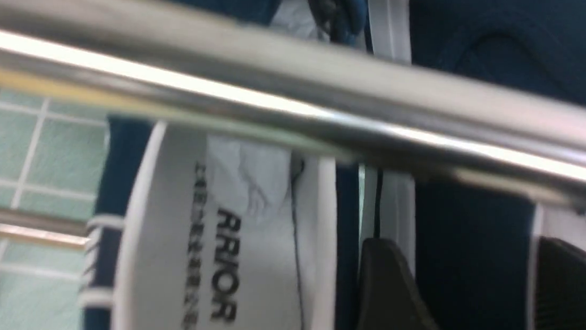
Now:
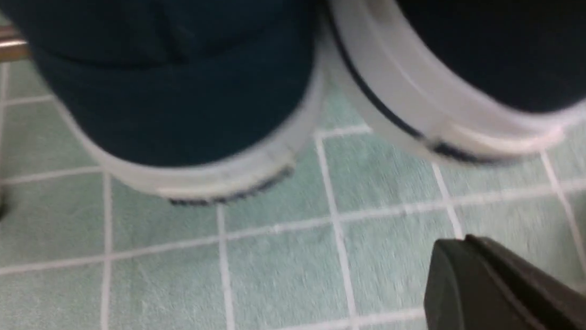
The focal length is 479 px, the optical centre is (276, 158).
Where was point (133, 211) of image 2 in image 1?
hidden
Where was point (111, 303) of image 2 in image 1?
out of view
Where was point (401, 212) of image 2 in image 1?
out of view
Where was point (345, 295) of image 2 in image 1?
out of view
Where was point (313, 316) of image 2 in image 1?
out of view
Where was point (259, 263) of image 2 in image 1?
out of view
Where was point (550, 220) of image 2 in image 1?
out of view
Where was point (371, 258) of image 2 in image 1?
out of view
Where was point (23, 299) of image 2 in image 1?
out of view
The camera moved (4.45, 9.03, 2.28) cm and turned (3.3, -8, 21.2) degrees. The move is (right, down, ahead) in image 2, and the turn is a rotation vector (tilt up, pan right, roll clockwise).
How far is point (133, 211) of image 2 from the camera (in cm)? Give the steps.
In image 1: hidden, so can't triangulate
Estimated depth ≈ 21.7 cm
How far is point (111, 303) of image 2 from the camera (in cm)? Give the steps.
In image 1: out of view, so can't triangulate
Estimated depth ≈ 20.4 cm
